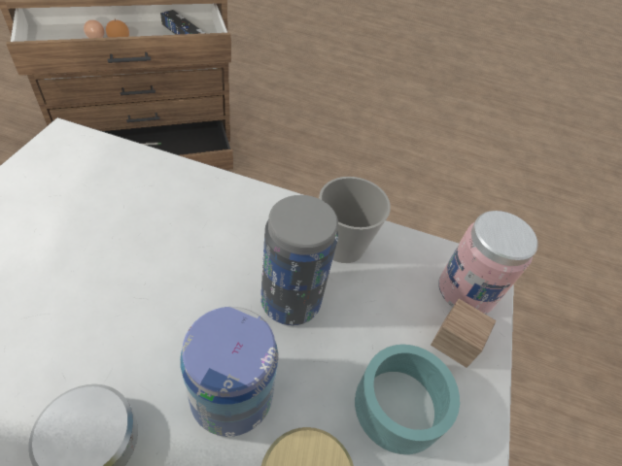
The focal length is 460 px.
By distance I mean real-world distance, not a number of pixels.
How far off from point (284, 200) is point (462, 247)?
21.6 centimetres

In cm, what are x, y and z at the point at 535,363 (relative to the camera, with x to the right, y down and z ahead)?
(67.7, 39.5, 138.3)

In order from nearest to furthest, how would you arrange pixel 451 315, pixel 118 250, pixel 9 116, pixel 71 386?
pixel 71 386 < pixel 451 315 < pixel 118 250 < pixel 9 116

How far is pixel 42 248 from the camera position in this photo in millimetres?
557

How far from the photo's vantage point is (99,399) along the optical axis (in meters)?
0.42

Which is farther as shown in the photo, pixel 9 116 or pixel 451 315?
pixel 9 116

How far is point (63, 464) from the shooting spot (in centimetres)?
38.3

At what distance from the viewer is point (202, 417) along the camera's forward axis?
41.5 cm

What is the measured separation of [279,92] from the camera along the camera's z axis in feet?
6.98

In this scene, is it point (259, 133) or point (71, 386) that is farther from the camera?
point (259, 133)

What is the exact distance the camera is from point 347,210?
60.9 centimetres

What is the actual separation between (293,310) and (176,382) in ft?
0.47

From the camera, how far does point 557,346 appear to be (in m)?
1.43

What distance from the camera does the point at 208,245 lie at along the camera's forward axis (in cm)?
58.9

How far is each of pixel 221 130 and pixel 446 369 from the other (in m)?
1.53

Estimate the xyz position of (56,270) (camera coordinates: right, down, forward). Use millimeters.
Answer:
(-299, 44, 540)

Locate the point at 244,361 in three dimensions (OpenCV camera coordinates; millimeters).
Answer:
(-55, 106, 375)

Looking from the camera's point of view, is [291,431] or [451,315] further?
[451,315]

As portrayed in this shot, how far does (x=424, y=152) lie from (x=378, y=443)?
65.68 inches

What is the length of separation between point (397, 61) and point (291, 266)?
2.27m

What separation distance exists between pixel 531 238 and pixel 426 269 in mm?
145

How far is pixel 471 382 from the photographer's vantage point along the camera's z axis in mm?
510

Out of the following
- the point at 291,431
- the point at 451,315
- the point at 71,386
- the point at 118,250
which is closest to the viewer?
the point at 291,431
